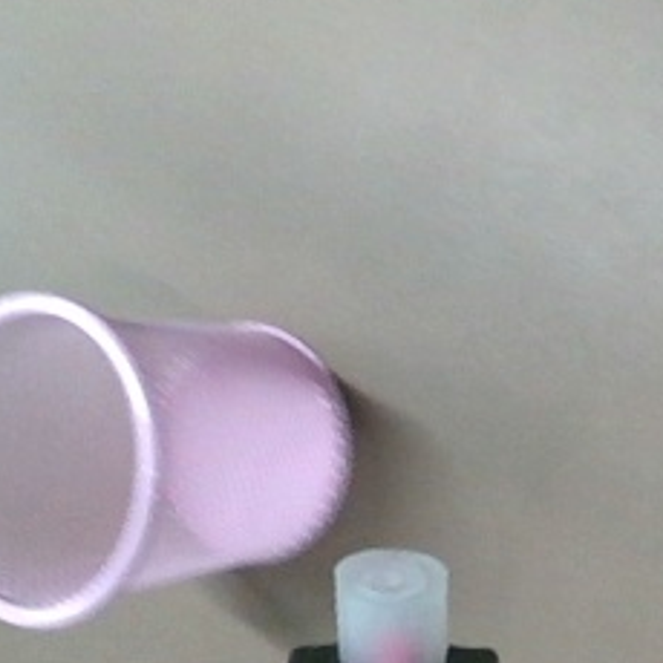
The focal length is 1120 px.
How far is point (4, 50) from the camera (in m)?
0.453
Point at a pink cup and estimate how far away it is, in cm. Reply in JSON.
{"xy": [102, 456], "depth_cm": 38.0}
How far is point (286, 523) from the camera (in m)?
0.356
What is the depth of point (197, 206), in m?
0.404
